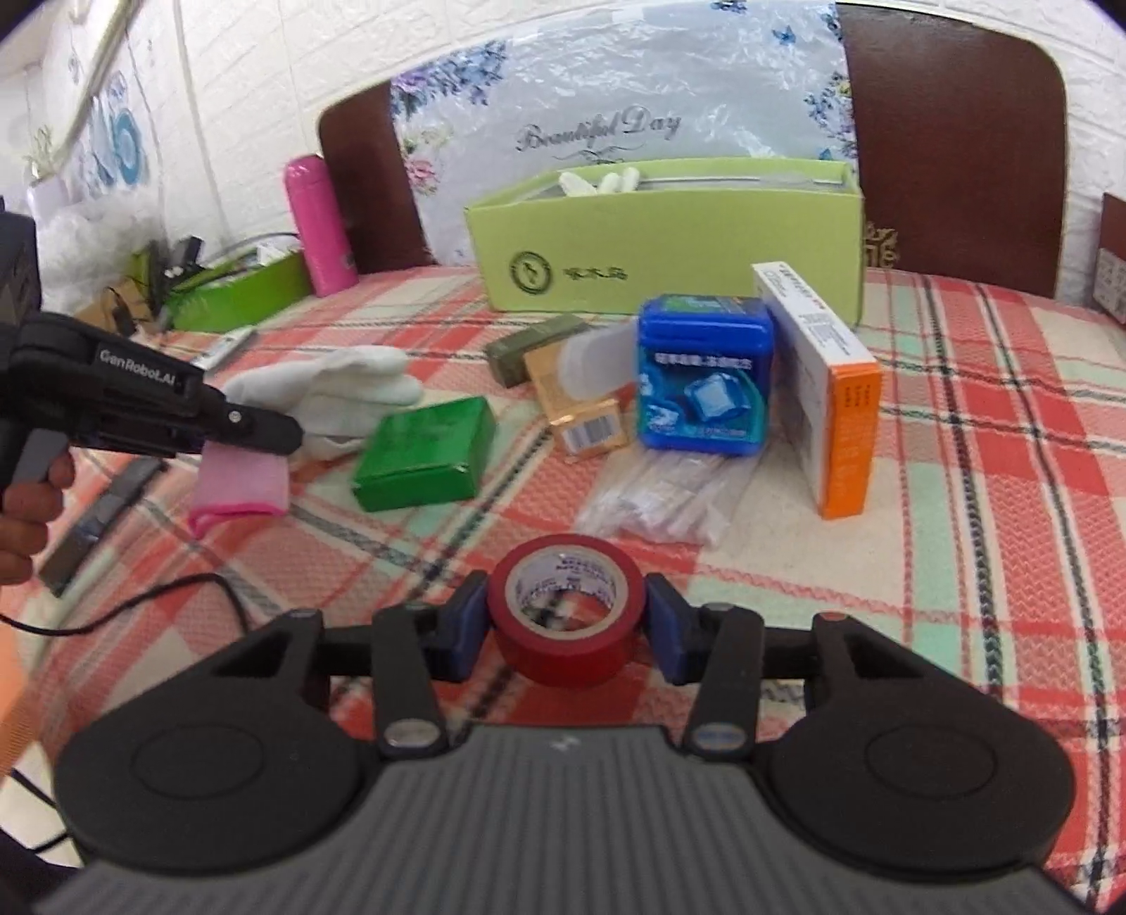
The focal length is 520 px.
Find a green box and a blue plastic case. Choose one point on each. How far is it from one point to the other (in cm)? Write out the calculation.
Green box: pixel (428, 455), depth ≈ 22.9 cm
Blue plastic case: pixel (705, 350), depth ≈ 19.2 cm
Difference across the image ≈ 12.2 cm
Depth difference = 22.9 − 19.2 = 3.7 cm
Distance = √(difference across the image² + depth difference²) = √(12.2² + 3.7²) = 12.7 cm
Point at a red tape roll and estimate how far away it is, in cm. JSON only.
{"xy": [588, 656], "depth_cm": 11.0}
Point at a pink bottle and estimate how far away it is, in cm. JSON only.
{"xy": [314, 205], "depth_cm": 56.5}
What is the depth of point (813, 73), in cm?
31.0
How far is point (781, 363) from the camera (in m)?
0.215
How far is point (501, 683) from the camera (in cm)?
15.5
